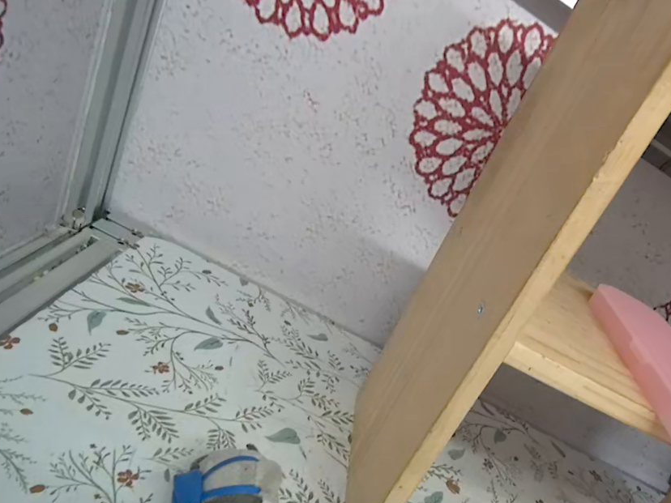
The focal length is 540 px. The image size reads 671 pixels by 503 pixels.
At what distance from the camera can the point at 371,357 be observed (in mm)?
641

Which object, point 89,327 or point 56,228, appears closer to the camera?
point 89,327

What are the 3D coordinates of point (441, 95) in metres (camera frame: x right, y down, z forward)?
(0.120, -0.158, 0.614)

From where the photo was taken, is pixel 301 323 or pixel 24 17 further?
pixel 301 323

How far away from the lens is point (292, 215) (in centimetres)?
69.8

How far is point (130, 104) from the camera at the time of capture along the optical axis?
0.68 meters

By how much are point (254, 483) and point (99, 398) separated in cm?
14.3

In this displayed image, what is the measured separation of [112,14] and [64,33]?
0.197 ft

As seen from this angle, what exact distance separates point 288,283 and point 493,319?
0.44 meters

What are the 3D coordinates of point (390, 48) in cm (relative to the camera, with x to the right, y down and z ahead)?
(6.4, -19.9, 60.9)

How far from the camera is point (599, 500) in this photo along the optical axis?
1.803 feet

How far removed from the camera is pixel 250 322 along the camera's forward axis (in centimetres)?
61.0

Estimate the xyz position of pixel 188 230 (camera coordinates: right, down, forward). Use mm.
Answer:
(-174, -19, 730)

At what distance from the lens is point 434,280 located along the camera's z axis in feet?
1.67

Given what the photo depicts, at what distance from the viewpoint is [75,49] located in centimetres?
56.5

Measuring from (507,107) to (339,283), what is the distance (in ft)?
0.94

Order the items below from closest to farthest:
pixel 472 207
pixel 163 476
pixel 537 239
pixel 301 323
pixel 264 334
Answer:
pixel 537 239
pixel 163 476
pixel 472 207
pixel 264 334
pixel 301 323

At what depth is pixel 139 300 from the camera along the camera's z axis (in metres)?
0.55

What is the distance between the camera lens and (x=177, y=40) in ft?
2.15

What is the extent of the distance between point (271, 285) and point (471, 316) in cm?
39.8

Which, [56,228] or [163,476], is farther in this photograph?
[56,228]

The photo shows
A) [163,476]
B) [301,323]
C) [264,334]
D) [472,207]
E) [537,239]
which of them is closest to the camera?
[537,239]

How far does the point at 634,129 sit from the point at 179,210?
1.878 feet
